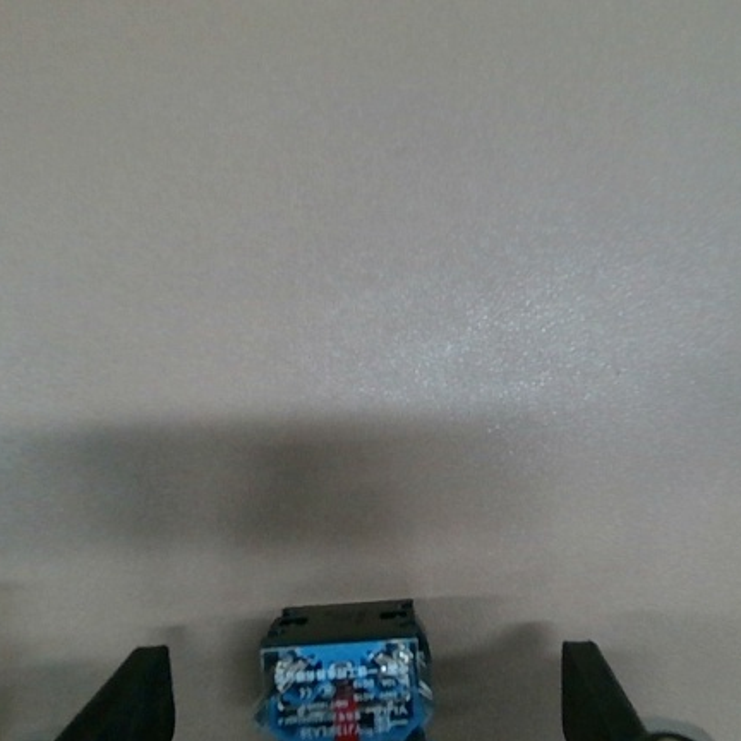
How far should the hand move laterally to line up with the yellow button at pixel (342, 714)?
left by 0.4 cm
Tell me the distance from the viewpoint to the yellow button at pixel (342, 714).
about 14.2 cm
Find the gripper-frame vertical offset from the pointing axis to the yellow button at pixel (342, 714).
down by 0.2 cm
